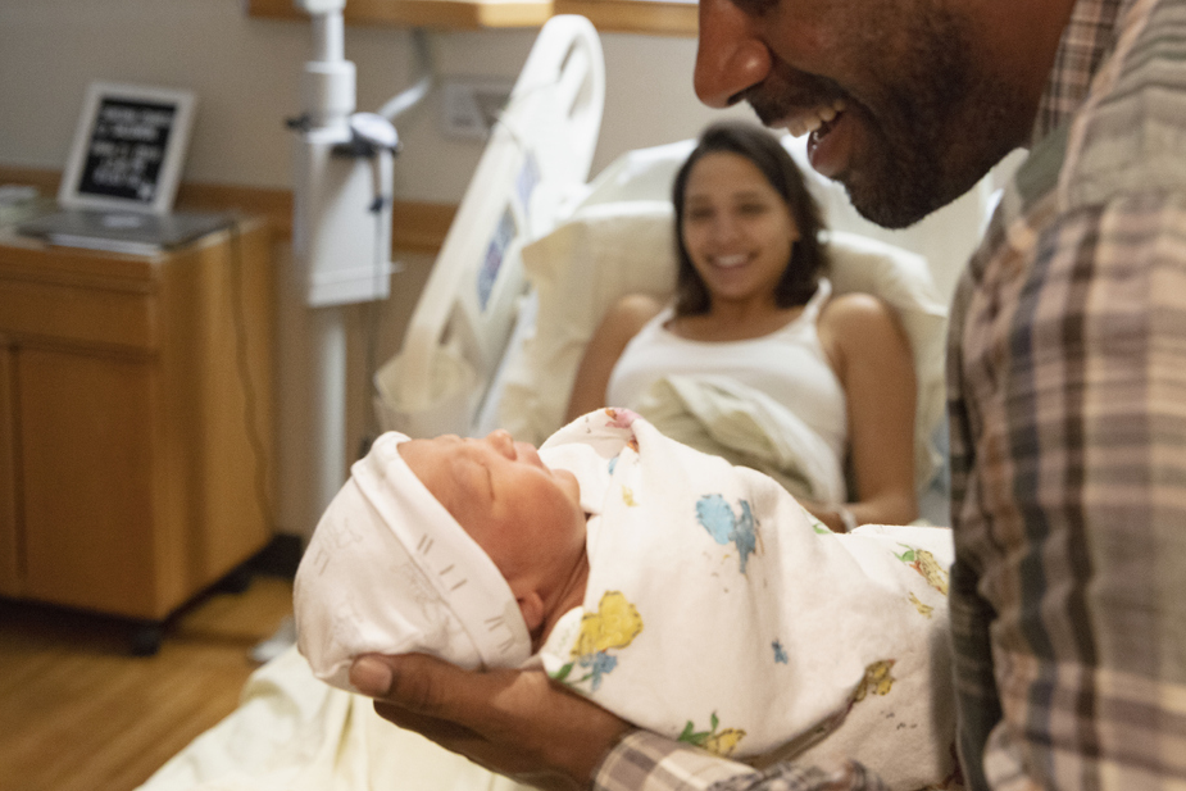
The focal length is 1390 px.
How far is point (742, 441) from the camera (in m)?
1.98
